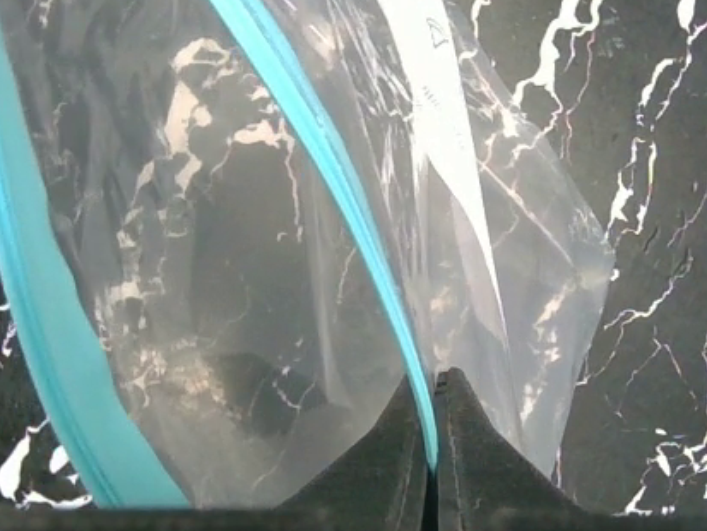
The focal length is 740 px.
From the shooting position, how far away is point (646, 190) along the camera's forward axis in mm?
342

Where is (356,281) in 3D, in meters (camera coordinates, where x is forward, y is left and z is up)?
(0.328, -0.002, -0.007)

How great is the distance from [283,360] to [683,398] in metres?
0.20

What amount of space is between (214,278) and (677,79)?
233mm

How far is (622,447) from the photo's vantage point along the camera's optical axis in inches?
13.74

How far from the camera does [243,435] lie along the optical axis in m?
0.33

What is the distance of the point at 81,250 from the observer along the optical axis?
0.31 metres

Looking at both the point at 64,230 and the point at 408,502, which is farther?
the point at 64,230

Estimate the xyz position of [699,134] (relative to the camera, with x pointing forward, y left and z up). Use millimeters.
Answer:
(344, -168, 64)

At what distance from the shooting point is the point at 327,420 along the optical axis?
33.0 cm

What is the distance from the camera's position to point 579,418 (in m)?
0.34

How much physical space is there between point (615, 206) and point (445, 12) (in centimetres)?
11.8

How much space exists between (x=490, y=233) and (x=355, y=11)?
0.11 meters

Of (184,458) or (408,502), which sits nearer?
(408,502)

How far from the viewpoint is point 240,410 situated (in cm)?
32.5

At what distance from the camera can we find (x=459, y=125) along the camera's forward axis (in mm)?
327

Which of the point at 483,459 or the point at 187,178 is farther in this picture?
the point at 187,178
